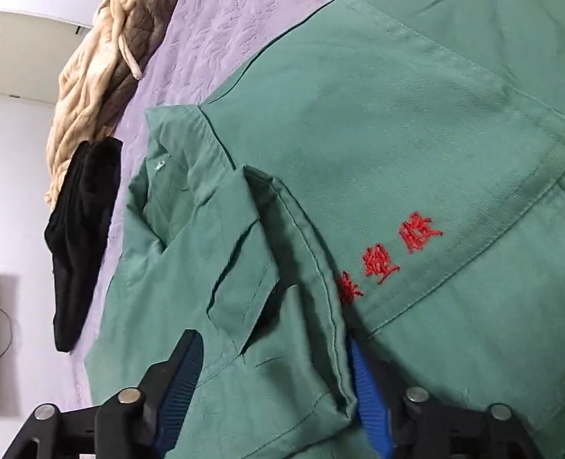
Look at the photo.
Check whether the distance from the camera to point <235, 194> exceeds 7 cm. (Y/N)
Y
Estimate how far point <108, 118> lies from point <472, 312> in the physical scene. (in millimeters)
638 mm
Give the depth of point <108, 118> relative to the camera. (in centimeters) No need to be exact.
51 cm
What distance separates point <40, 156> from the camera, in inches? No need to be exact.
62 in
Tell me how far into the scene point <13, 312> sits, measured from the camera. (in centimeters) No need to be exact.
102 cm
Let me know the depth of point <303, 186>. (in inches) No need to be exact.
5 in
